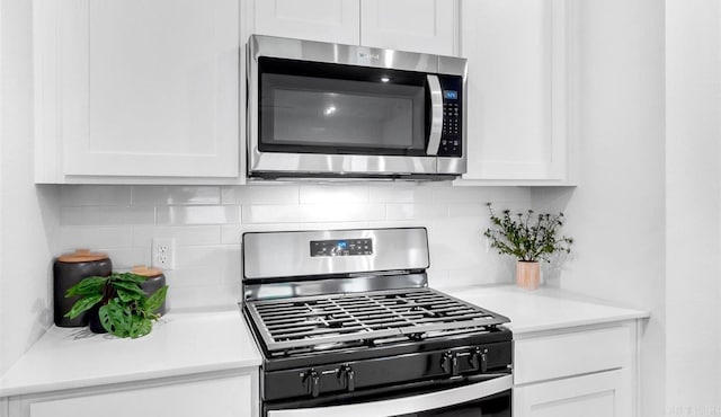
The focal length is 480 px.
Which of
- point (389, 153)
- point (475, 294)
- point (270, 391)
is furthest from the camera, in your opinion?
point (475, 294)

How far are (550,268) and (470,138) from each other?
0.82 m

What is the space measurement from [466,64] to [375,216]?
71 cm

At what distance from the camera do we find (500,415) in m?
1.51

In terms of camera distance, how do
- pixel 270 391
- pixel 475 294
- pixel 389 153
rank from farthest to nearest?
pixel 475 294 > pixel 389 153 > pixel 270 391

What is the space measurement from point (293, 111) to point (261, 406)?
87cm

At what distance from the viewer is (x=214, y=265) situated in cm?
180

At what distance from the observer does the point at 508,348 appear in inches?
59.2

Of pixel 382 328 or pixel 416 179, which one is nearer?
pixel 382 328

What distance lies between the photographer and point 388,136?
1627 millimetres

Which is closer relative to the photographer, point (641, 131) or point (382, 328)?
point (382, 328)

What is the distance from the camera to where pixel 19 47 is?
123 centimetres

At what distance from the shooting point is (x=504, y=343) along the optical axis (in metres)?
1.50

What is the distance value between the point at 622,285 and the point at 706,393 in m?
0.45

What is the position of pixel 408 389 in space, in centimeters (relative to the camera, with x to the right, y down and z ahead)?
(14, 52, 137)

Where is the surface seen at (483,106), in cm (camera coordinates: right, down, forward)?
(48, -39, 184)

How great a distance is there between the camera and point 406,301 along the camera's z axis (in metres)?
1.79

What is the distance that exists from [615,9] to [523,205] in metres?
0.91

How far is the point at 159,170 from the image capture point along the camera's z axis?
1.45 m

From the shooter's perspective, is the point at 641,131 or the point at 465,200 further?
the point at 465,200

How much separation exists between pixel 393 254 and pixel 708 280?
45.1 inches

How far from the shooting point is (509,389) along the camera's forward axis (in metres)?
1.52

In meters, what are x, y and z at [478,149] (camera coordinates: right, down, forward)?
(0.45, -0.23, 1.83)
